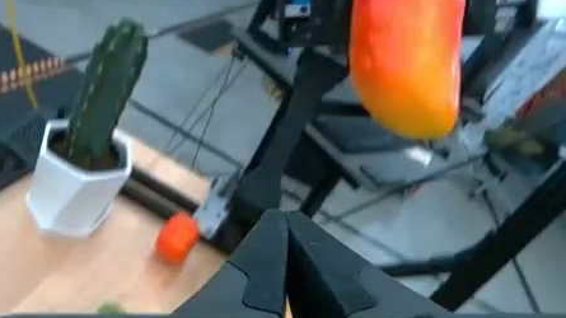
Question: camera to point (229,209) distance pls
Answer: about 29.4 in

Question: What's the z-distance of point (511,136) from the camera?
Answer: about 157.9 in

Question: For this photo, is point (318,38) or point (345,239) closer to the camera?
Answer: point (318,38)

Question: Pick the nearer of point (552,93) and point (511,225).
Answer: point (511,225)

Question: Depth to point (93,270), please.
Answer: about 23.3 in

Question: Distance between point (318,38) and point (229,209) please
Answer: about 19.1 in

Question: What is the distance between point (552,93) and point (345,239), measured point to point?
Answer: about 128.4 in

